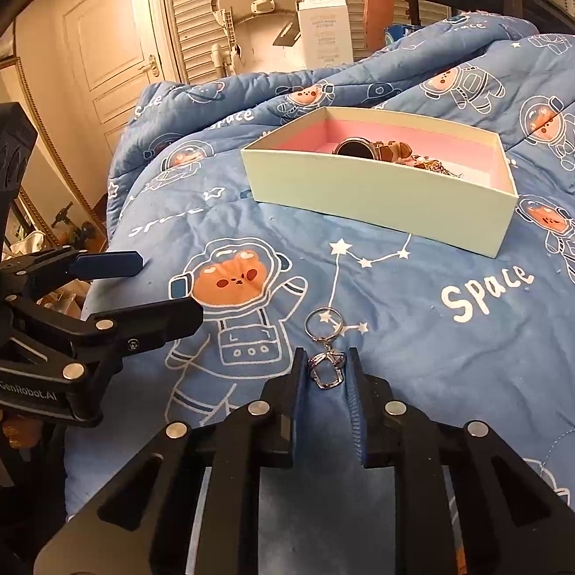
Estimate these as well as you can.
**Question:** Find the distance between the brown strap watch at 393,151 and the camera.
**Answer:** About 21.9 cm.

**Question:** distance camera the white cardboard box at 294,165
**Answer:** About 17.9 cm.

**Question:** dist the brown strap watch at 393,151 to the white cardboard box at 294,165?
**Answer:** About 10.0 cm.

